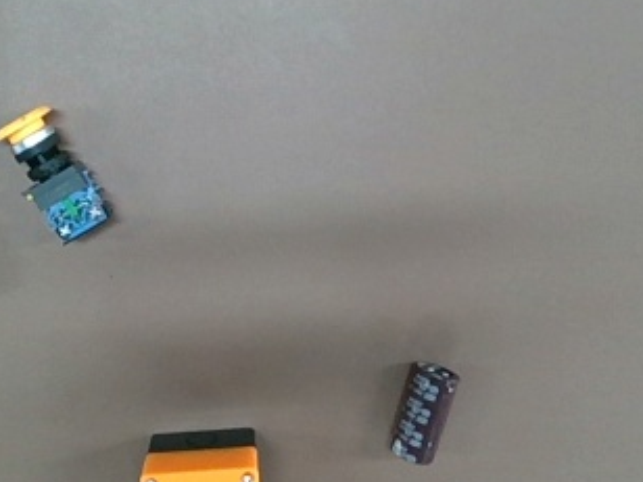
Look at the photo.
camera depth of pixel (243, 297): 20.8 inches
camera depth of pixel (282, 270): 20.8 inches
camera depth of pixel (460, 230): 21.1 inches
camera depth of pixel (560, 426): 22.4 inches
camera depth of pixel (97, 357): 20.6 inches
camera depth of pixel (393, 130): 20.4 inches
